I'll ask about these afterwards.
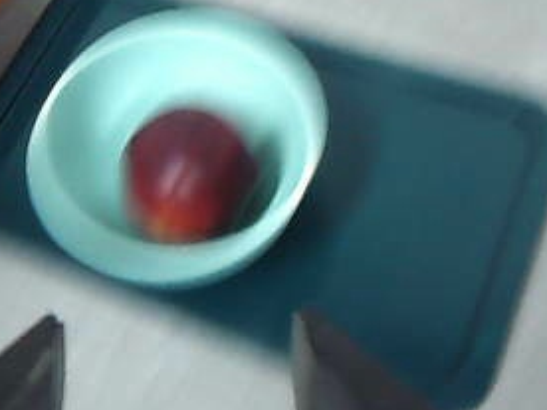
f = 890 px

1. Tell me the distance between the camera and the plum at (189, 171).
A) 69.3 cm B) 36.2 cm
B
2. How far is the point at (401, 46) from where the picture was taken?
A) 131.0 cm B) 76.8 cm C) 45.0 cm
C
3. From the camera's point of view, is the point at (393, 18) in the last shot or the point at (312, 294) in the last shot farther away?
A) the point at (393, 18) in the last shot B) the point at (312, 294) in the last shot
A
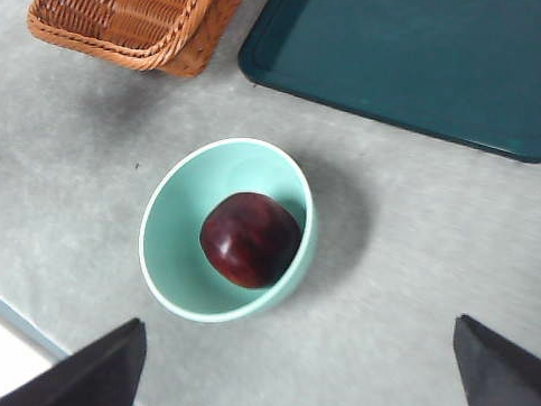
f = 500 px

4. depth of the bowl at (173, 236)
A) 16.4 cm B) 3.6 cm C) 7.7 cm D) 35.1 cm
D
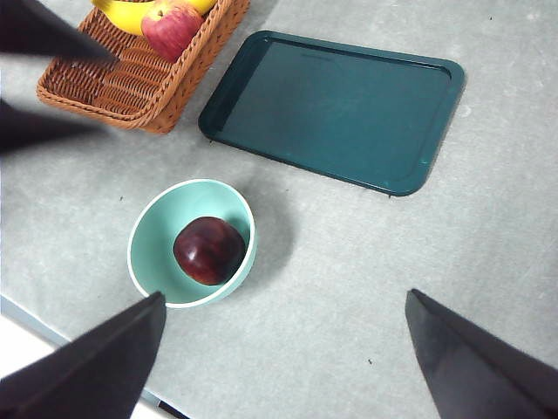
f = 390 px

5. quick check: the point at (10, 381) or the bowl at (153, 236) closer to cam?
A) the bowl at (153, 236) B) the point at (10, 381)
B
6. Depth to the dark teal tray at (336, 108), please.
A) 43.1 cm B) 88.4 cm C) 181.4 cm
A
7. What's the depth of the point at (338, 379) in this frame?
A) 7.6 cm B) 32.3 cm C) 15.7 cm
B
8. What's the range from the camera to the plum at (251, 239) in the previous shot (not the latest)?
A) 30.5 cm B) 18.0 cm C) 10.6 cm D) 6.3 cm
A
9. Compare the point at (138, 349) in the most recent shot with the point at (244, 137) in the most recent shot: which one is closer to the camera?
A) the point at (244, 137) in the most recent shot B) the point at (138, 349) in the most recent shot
B
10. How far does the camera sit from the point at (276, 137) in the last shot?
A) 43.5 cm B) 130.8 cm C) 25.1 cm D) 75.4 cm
A
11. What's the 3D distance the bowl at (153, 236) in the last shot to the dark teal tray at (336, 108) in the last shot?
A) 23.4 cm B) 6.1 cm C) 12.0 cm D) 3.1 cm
A
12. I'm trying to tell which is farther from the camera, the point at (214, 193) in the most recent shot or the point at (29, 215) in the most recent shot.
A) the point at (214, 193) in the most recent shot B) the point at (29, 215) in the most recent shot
B
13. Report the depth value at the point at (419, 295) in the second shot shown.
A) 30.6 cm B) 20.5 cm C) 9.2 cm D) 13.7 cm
A
